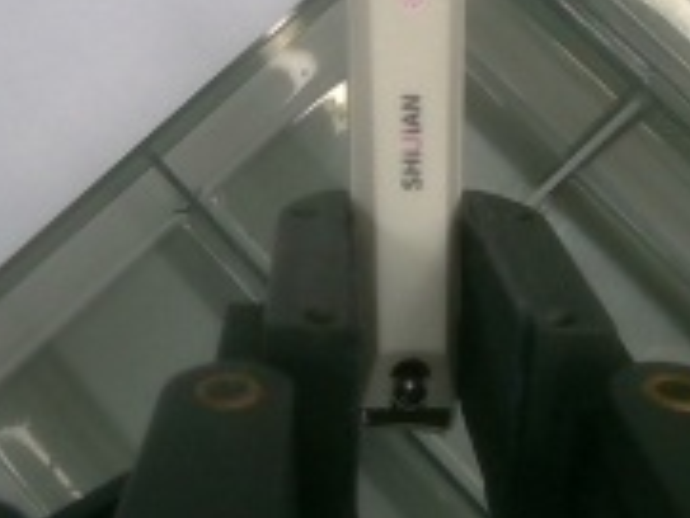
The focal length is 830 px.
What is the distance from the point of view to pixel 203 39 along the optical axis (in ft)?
0.575

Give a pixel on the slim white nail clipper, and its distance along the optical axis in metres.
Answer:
[405,127], 0.084 metres

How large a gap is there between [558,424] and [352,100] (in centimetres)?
3.7

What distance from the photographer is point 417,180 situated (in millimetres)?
85

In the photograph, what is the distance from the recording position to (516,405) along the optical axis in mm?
74

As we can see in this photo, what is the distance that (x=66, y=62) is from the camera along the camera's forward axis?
0.174 m

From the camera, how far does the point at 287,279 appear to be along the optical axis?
0.079 m

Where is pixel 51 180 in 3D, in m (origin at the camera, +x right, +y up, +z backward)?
(-0.061, 0.016, -0.170)

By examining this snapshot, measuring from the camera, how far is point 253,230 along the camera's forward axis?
0.168m

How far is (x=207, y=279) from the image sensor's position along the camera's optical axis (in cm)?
16.7

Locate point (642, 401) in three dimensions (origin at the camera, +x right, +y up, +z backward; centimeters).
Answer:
(2.4, -1.1, -6.7)

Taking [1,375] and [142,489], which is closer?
[142,489]

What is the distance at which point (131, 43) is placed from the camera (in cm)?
17.5

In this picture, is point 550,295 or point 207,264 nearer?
point 550,295

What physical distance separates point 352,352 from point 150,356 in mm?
101

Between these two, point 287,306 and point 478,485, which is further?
point 478,485

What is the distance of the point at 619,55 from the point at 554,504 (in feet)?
0.307

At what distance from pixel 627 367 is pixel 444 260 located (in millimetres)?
23
